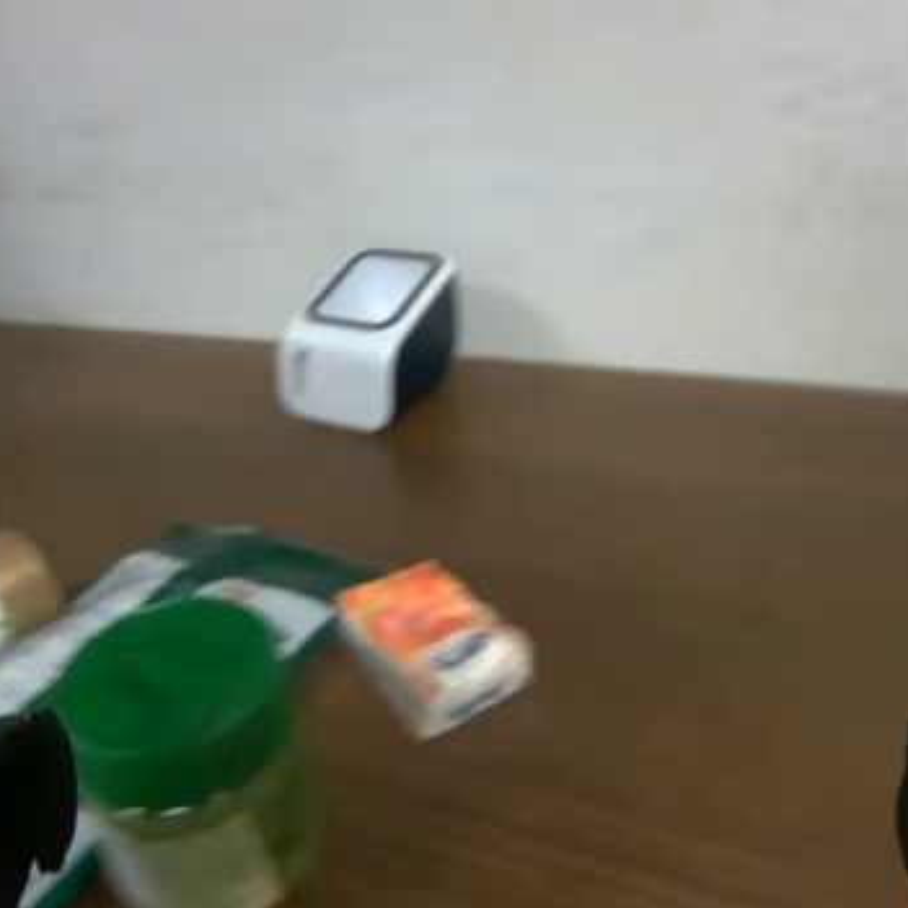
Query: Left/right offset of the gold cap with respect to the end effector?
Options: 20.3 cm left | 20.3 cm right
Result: 20.3 cm left
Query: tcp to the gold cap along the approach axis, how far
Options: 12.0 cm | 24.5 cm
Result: 24.5 cm
